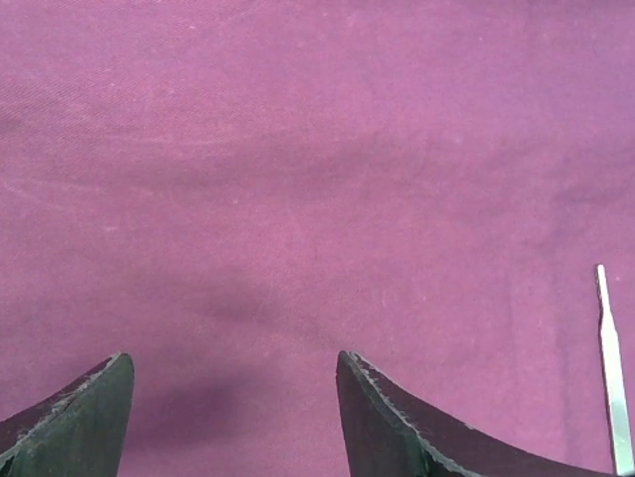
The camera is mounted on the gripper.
The arm's lateral step to align the jaws with the cloth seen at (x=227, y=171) is 0.5 centimeters to the left.
In the gripper's forward direction, the gap from the tips to the cloth measures 7.4 centimeters.
The picture puts the thin silver instrument at a depth of 23.9 centimeters.
